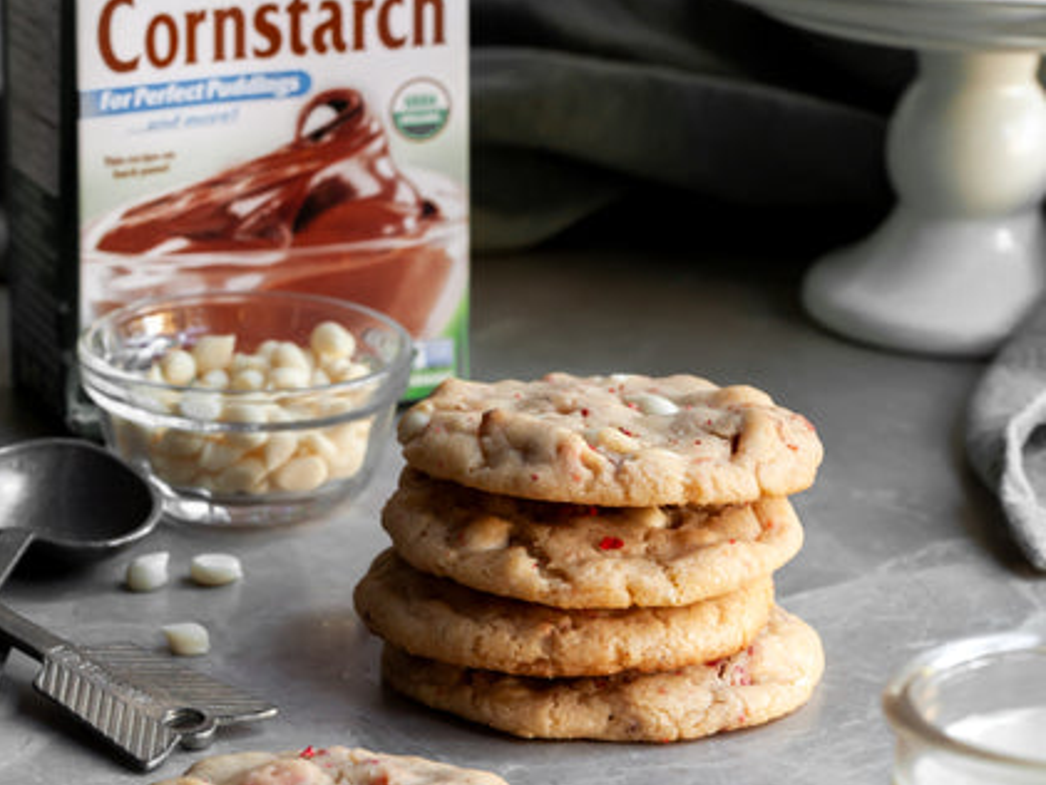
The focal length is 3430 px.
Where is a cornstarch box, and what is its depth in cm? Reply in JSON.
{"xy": [237, 60], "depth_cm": 76.4}
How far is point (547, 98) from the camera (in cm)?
90.1
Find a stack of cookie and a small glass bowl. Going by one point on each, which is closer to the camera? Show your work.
Stack of cookie: at (595, 560), depth ≈ 62.9 cm
Small glass bowl: at (249, 403), depth ≈ 72.7 cm
Depths: 62.9 < 72.7
Closer: stack of cookie
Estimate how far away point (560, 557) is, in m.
0.630
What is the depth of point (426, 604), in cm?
64.6
